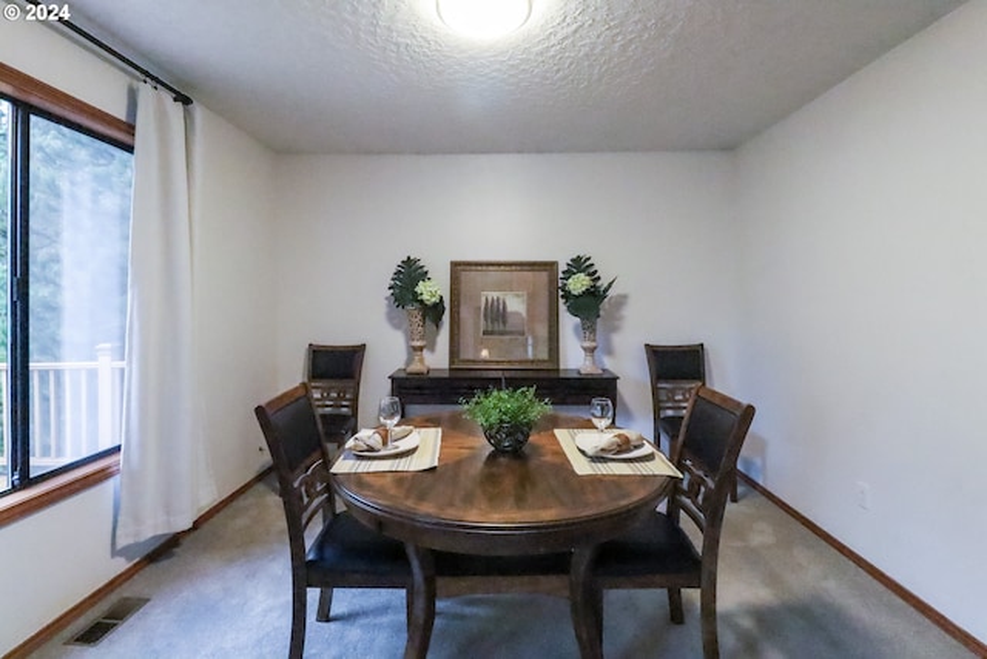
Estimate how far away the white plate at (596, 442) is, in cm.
166.3
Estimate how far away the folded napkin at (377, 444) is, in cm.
165.8
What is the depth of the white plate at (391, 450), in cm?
165.6
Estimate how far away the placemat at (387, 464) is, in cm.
156.7
